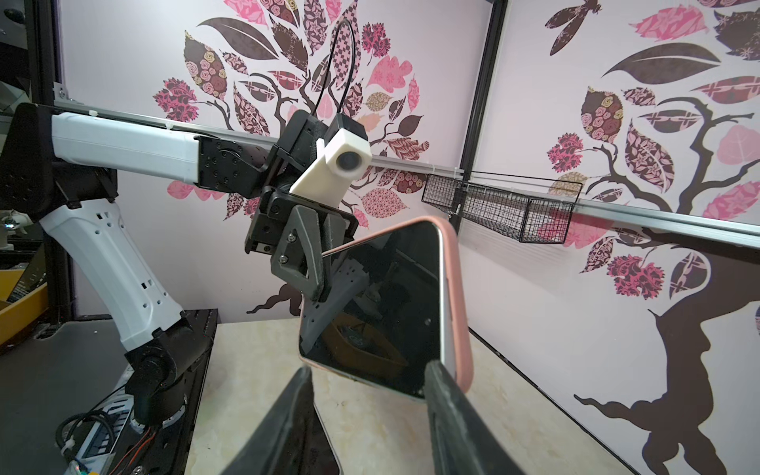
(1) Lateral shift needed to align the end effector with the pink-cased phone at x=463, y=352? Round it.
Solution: Looks like 3 centimeters right.
